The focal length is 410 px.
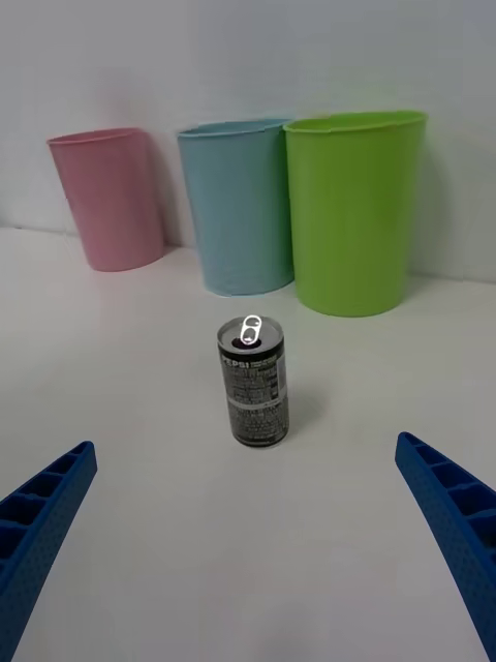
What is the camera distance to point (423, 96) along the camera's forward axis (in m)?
0.495

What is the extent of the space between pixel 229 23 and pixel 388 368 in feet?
1.728

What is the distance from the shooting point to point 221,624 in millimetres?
236

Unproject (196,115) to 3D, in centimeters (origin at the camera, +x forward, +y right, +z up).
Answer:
(66.4, -7.7, 36.0)

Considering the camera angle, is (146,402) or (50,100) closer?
(146,402)

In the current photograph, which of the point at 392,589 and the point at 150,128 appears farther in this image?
the point at 150,128

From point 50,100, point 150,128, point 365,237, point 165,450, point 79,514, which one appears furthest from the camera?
point 50,100

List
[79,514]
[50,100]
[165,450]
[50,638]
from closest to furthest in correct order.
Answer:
[50,638] → [79,514] → [165,450] → [50,100]

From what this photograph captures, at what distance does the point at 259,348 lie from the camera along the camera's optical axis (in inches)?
11.90

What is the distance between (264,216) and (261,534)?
393 millimetres

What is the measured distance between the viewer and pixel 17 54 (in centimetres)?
78.4

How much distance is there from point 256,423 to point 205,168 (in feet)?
1.122

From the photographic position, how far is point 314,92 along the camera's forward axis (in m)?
0.558

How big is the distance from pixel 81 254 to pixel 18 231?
0.362 meters

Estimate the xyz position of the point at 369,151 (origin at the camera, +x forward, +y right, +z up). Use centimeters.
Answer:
(41.0, 12.8, 18.5)

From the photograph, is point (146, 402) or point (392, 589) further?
point (146, 402)

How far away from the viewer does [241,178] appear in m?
0.510

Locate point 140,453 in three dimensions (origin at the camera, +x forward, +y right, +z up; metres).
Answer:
(0.357, -0.091, -0.105)

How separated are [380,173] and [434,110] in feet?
0.521

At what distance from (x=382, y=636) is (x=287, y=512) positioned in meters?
0.093

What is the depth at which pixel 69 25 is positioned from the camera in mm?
695

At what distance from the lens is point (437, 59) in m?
0.471

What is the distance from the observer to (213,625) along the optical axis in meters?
0.236
